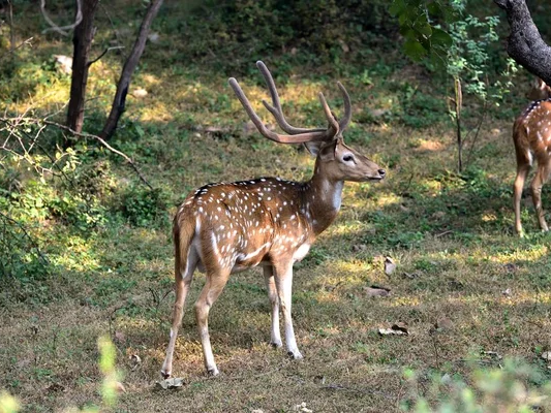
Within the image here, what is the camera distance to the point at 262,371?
1495 cm

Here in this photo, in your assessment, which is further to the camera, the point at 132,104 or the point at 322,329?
the point at 132,104

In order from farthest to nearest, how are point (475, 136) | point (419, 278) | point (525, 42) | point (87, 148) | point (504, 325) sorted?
point (475, 136)
point (87, 148)
point (419, 278)
point (504, 325)
point (525, 42)

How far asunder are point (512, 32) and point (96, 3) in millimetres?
11157

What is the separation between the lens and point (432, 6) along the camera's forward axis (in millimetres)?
13079

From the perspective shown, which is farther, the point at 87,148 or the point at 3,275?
the point at 87,148

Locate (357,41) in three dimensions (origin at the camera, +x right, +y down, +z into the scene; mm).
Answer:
(1394, -2815, 32616)

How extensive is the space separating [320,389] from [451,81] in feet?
59.4

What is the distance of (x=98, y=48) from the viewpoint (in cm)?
3186

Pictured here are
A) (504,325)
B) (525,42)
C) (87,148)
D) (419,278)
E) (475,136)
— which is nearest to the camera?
(525,42)

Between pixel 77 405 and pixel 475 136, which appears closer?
pixel 77 405

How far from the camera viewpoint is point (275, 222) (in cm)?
1617

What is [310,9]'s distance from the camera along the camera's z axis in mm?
32247

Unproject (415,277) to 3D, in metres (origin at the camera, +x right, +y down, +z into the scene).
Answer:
(1.41, 0.72, 19.35)

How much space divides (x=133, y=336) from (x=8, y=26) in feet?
54.6

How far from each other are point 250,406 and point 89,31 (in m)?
11.7

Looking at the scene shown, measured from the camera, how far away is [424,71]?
105ft

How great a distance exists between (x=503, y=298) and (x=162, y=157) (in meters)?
8.81

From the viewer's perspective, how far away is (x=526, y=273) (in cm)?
1931

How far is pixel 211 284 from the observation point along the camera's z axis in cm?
1493

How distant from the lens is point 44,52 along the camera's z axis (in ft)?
101

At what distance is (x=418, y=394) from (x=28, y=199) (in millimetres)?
9066

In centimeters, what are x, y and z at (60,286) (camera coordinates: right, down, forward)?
(-210, 78, 1872)
